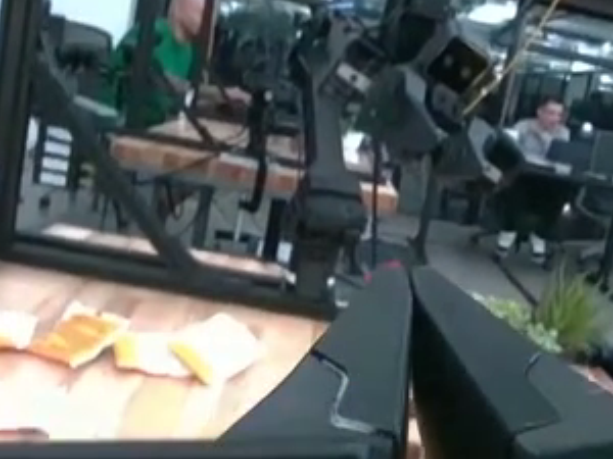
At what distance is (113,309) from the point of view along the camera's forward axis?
2.308ft

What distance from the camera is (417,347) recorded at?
0.300ft

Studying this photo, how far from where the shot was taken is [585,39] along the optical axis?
13.596 feet

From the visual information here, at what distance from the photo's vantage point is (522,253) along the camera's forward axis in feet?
13.91

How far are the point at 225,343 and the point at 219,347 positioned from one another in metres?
0.01

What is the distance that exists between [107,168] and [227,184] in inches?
38.90

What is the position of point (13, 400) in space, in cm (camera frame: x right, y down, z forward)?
(-21.0, 12.3, 50.2)

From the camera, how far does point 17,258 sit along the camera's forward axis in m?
0.78

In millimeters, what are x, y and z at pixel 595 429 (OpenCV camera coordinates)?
(26, 18, 58)

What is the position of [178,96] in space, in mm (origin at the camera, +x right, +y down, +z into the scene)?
(-473, -500, 2509)

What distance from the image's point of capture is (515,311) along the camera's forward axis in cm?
67.9

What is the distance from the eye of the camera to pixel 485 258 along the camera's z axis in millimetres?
4310

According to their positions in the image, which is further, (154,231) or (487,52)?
(154,231)

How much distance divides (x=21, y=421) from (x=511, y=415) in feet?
1.57

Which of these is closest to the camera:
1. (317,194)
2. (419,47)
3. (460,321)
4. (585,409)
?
(585,409)

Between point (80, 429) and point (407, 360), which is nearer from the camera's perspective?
point (407, 360)

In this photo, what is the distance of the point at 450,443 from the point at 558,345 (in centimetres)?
61.2

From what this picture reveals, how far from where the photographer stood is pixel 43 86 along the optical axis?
2.436 ft

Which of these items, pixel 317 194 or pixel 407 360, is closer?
pixel 407 360

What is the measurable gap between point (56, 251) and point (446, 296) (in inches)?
29.95

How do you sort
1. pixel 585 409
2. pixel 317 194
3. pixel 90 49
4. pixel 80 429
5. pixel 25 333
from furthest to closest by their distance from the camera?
pixel 90 49
pixel 317 194
pixel 25 333
pixel 80 429
pixel 585 409

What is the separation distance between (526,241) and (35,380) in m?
4.04

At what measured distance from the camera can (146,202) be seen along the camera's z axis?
0.76 m
